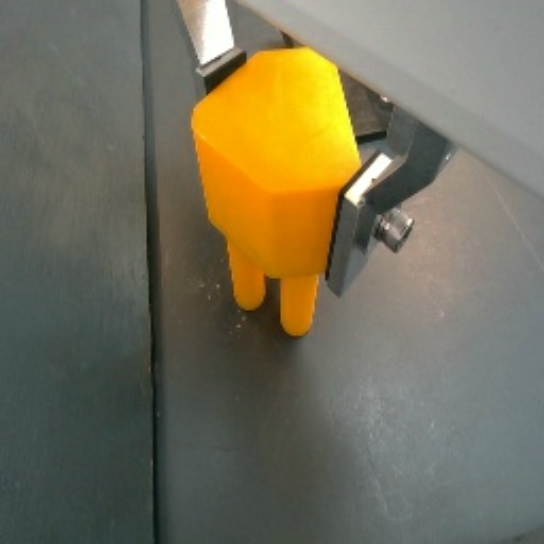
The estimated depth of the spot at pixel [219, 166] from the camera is 132 mm.
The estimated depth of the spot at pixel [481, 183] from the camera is 243 mm.
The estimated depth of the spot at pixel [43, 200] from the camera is 173 mm.
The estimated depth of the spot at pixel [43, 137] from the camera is 189 mm.
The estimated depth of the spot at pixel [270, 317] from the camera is 201 mm.
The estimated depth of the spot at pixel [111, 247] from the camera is 191 mm.
